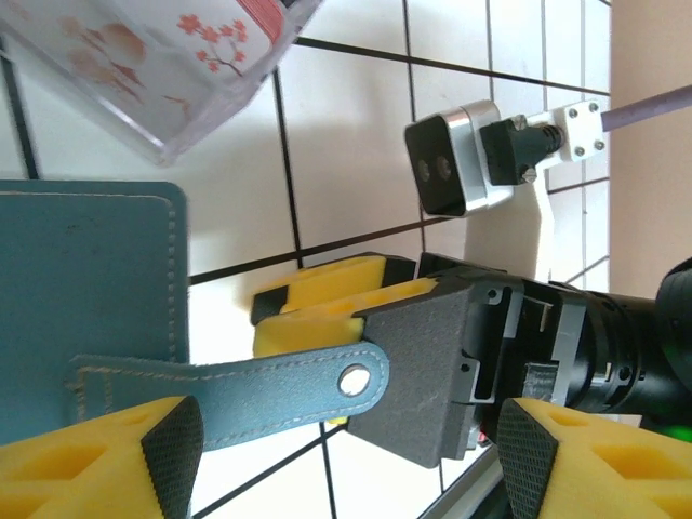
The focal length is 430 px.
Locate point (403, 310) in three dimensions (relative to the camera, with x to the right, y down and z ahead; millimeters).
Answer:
(18, 14, 126)

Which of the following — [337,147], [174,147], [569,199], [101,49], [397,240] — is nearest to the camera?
[101,49]

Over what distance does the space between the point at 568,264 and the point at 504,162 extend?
0.35m

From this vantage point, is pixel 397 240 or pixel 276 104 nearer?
pixel 276 104

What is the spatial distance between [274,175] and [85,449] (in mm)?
146

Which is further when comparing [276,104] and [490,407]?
[276,104]

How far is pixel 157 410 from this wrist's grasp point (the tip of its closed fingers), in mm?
40

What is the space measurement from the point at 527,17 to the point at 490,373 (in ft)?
1.12

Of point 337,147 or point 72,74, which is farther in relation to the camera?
point 337,147

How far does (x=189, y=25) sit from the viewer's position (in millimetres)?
124

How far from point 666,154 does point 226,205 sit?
0.58m

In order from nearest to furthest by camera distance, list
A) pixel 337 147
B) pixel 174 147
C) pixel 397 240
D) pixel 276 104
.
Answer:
pixel 174 147, pixel 276 104, pixel 337 147, pixel 397 240

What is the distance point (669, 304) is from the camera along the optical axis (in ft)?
0.53

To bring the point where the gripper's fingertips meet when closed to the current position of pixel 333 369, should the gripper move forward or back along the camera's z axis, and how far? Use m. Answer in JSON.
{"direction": "forward", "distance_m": 0.023}

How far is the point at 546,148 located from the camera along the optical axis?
15.2 cm

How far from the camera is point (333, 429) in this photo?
23.2 centimetres

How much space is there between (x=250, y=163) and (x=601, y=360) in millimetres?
162

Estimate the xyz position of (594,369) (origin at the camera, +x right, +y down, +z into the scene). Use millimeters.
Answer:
(92, 39, 156)

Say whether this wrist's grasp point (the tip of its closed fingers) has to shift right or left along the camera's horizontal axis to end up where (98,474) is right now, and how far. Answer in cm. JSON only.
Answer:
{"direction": "left", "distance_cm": 3.7}

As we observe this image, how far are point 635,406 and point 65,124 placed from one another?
0.774 ft

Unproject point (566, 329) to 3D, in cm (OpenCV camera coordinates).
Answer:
(7.1, 2.2, 13.7)

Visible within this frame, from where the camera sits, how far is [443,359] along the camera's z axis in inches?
5.19

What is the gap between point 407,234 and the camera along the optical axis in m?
0.27

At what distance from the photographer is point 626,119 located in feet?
0.53

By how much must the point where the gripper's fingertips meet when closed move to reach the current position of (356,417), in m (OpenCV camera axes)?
(0.002, 0.012, 0.033)

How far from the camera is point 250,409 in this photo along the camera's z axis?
4.18 inches

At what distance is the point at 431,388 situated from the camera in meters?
0.13
